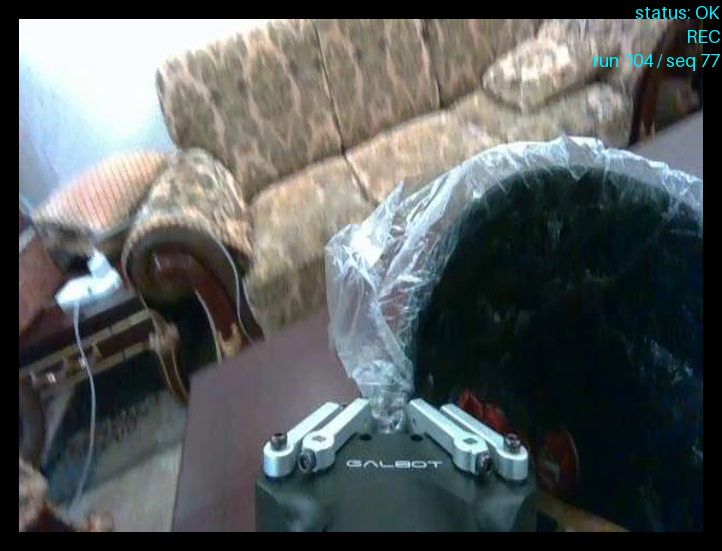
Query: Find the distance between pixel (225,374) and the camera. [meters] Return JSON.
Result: {"answer_m": 0.85}
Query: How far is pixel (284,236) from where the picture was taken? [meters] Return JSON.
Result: {"answer_m": 1.34}
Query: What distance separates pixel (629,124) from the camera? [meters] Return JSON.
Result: {"answer_m": 1.45}
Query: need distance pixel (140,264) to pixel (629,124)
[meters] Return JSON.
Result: {"answer_m": 1.95}
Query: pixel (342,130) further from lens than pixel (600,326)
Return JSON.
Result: {"answer": true}
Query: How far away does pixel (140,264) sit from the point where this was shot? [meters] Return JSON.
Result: {"answer_m": 1.17}
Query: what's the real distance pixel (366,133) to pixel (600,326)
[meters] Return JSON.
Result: {"answer_m": 1.59}
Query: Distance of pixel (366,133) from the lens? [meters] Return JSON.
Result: {"answer_m": 1.76}
